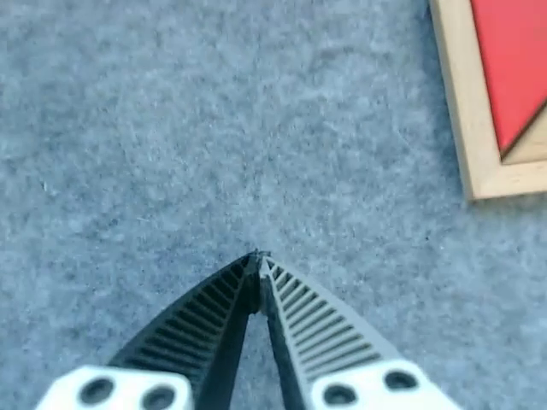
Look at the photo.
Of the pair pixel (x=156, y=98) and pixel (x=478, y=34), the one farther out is pixel (x=156, y=98).
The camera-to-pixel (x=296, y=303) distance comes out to 98 mm.
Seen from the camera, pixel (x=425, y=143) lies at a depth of 129 mm.
